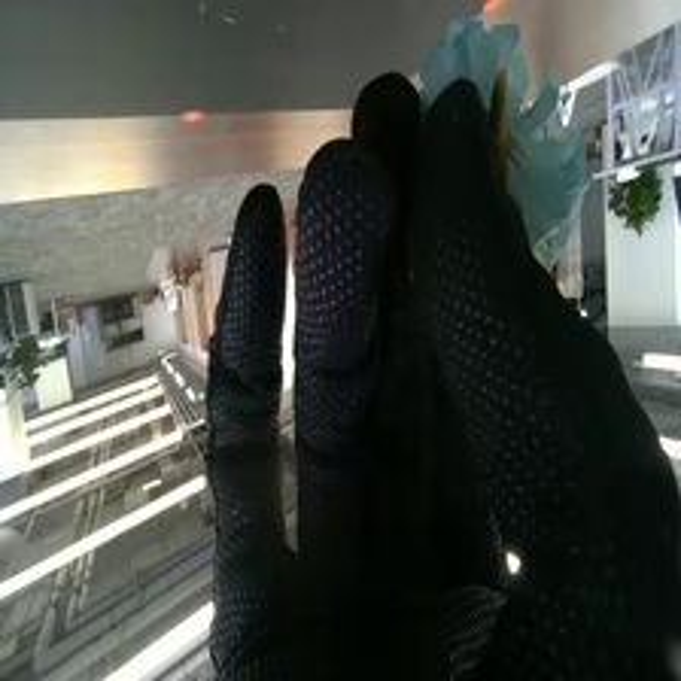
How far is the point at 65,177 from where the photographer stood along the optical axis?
10.06 inches

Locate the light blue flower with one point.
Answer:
[551, 180]
